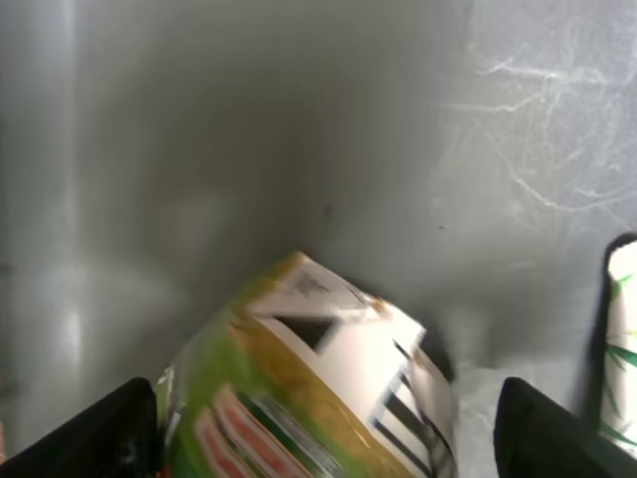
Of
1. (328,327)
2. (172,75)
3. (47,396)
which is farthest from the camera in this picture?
(47,396)

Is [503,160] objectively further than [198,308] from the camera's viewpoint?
No

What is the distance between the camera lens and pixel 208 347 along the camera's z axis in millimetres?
81

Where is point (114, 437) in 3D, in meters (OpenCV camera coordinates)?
(-0.035, 0.034, 0.076)

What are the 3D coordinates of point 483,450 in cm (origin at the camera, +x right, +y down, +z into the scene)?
(3.2, 4.1, 8.6)

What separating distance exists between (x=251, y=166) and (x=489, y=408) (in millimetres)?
72

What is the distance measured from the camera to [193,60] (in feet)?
0.336

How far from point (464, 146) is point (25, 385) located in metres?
0.133

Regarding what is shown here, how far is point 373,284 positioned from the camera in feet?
0.355

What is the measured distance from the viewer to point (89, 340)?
0.129m

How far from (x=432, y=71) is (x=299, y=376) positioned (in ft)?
0.216

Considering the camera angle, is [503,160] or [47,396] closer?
[503,160]

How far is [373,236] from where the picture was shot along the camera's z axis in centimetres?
10.5

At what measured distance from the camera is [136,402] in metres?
0.084

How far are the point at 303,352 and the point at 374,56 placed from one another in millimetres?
62

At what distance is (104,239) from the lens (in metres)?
0.120

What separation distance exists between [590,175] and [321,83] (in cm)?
5.9

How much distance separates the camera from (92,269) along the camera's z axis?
0.123 meters

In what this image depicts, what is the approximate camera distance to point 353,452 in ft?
0.232

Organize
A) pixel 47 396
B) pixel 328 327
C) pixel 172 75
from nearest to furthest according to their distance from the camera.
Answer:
pixel 328 327 → pixel 172 75 → pixel 47 396

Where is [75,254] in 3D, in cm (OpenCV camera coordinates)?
(-6.6, 0.4, 12.1)

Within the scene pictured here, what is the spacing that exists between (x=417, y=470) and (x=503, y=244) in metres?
0.051

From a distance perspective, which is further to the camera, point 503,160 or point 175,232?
point 175,232
